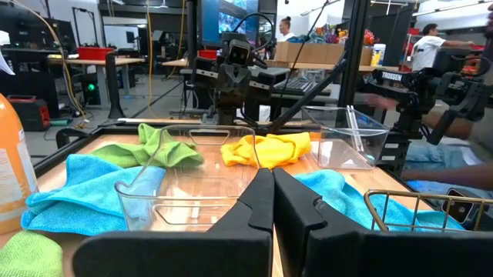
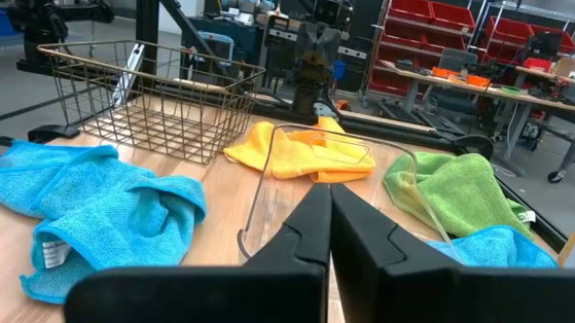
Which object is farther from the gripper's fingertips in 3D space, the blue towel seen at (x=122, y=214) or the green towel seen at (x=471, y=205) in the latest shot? green towel
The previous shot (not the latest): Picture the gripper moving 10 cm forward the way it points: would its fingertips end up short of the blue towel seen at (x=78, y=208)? yep
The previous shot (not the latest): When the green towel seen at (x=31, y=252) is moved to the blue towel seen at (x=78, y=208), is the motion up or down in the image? up
